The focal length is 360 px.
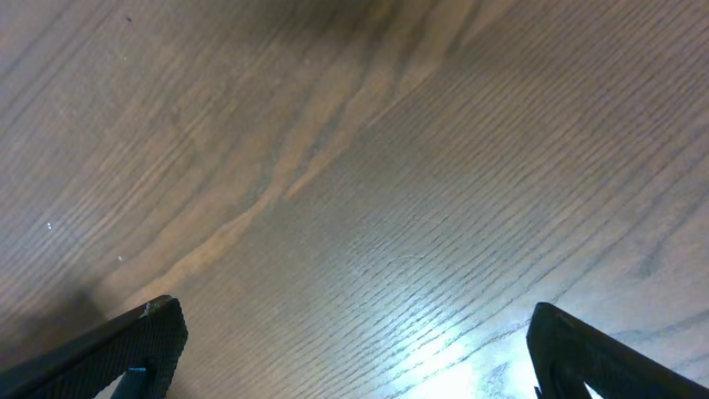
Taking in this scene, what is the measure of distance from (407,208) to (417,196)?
0.011 metres

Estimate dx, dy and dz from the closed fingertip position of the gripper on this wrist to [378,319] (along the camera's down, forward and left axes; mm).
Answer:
(52, 161, -19)

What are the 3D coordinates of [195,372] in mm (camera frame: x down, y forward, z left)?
(145, 295, 129)

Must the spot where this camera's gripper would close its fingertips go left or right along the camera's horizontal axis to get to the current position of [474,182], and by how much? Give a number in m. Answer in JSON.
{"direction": "right", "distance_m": 0.079}

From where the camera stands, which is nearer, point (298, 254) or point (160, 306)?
point (160, 306)

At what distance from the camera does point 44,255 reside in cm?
30.8

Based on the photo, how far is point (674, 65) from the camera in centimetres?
19.9

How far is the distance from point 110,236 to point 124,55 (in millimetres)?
143

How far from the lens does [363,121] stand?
0.779 feet

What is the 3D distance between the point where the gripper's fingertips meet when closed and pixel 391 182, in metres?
0.154

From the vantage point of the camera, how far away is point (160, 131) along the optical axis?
0.881 feet

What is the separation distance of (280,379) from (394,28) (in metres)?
0.267

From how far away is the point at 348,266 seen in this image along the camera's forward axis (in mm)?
254

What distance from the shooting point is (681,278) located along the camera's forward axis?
0.214 meters

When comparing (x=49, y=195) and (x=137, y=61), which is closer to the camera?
(x=137, y=61)

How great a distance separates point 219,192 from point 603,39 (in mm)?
264

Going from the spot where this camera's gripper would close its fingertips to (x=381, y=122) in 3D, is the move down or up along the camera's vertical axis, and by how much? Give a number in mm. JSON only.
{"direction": "up", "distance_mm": 84}

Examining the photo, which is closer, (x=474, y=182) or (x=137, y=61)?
(x=474, y=182)

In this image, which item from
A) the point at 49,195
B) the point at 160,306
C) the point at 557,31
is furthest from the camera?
the point at 49,195

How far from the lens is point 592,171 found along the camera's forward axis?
21.5 centimetres

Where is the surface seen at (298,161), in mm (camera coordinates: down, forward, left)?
(-26, 250, 37)

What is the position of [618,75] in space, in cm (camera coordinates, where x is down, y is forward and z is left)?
(-7.0, 20.5, -15.4)

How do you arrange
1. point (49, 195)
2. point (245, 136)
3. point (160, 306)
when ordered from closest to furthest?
1. point (160, 306)
2. point (245, 136)
3. point (49, 195)

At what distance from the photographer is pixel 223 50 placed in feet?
0.819

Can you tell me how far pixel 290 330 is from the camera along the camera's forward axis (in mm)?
271

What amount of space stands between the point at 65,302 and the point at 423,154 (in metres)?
0.328

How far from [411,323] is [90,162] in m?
0.279
